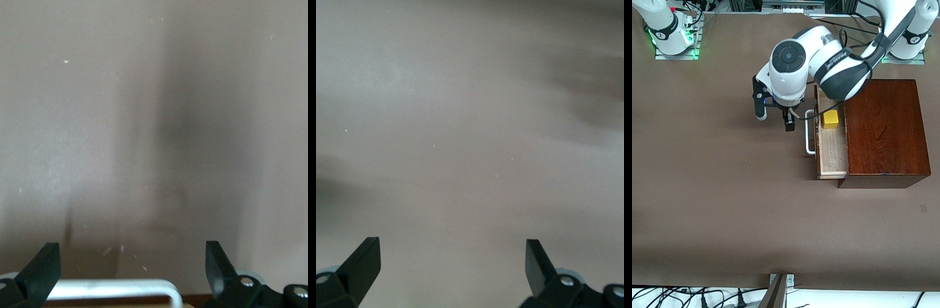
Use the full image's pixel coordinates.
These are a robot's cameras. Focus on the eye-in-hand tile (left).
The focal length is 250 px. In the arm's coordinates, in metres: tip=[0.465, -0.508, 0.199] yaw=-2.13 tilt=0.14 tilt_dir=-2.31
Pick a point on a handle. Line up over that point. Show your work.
Handle: pixel (110, 288)
Where the gripper would land: (124, 184)
Gap right in the picture ≈ -0.020 m
Gap up in the picture ≈ -0.063 m
Picture right, in the arm's axes = (cos(yaw), sin(yaw)) = (cos(-2.13), sin(-2.13)) = (-0.531, -0.848)
Picture up, in the arm's axes = (-sin(yaw), cos(yaw)) = (0.848, -0.531)
Move = gap right * picture right + gap up * picture up = -0.020 * (-0.531, -0.848) + (-0.063) * (0.848, -0.531) = (-0.043, 0.050) m
New position = tip + move = (0.465, -0.508) + (-0.043, 0.050) = (0.422, -0.458) m
Length of the move = sqrt((-0.043)^2 + 0.050^2) = 0.066 m
Lined up already (within 0.02 m)? 0.066 >= 0.02, so no
